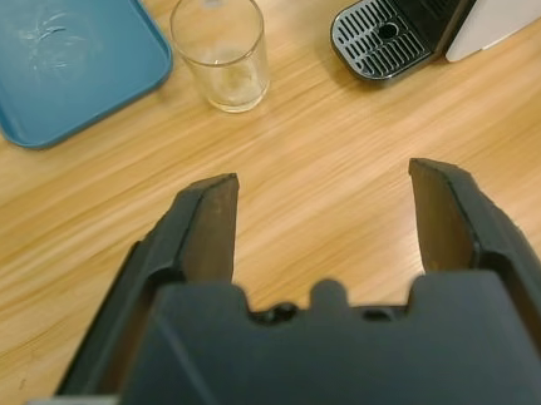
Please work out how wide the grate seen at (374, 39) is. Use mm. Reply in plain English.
It measures about 71 millimeters.

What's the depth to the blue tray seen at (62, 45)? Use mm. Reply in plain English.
Roughly 368 millimeters.

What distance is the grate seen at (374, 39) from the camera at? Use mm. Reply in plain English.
It's about 356 millimeters away.

